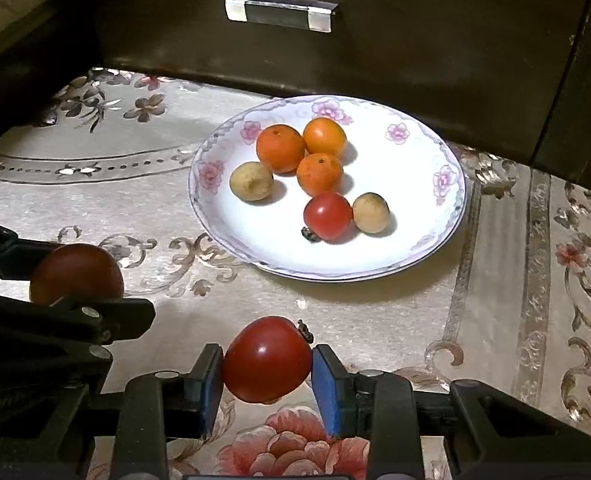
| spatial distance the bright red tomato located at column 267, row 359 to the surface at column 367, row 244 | 6.0 inches |
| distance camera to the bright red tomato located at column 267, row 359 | 5.2 inches |
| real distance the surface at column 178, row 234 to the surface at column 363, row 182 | 5.3 inches |
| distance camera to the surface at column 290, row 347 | 5.3 inches |
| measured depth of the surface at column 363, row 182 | 12.2 inches |
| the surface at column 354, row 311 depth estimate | 9.8 inches |
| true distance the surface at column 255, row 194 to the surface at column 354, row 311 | 3.9 inches |
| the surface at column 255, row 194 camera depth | 11.2 inches |
